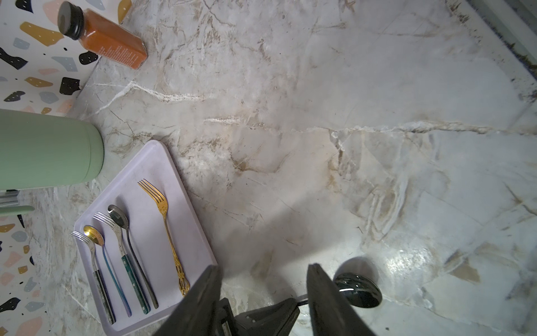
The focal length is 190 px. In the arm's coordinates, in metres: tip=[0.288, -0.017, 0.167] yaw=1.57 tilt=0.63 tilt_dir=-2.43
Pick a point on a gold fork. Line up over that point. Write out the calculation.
Gold fork: pixel (148, 187)
Spot straight below the gripper: (318, 210)
Gap right in the image ≈ -0.316 m
Gap up in the image ≈ 0.013 m
Image right, in the arm's axes = (cos(yaw), sin(yaw)) = (cos(1.57), sin(1.57)) = (0.001, 1.000)
Image up, in the arm's axes = (-sin(yaw), cos(yaw)) = (-1.000, 0.001)
Move = gap right * image right + gap up * image up = -0.316 * (0.001, 1.000) + 0.013 * (-1.000, 0.001) = (-0.013, -0.316) m
Goal = tip + move = (0.288, -0.017) + (-0.013, -0.316) = (0.275, -0.333) m
Distance to move = sqrt((-0.013)^2 + (-0.316)^2) = 0.316 m
Lined up to begin with (within 0.02 m)? 0.316 >= 0.02, so no
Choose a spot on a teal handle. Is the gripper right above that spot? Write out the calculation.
Teal handle: pixel (133, 277)
Spot straight below the gripper: (318, 210)
Gap right in the image ≈ -0.358 m
Gap up in the image ≈ -0.157 m
Image right, in the arm's axes = (cos(yaw), sin(yaw)) = (cos(1.57), sin(1.57)) = (0.001, 1.000)
Image up, in the arm's axes = (-sin(yaw), cos(yaw)) = (-1.000, 0.001)
Move = gap right * image right + gap up * image up = -0.358 * (0.001, 1.000) + (-0.157) * (-1.000, 0.001) = (0.157, -0.358) m
Goal = tip + move = (0.288, -0.017) + (0.157, -0.358) = (0.445, -0.375) m
Distance to move = sqrt(0.157^2 + (-0.358)^2) = 0.391 m
Lined up (within 0.02 m)? 0.391 >= 0.02, so no
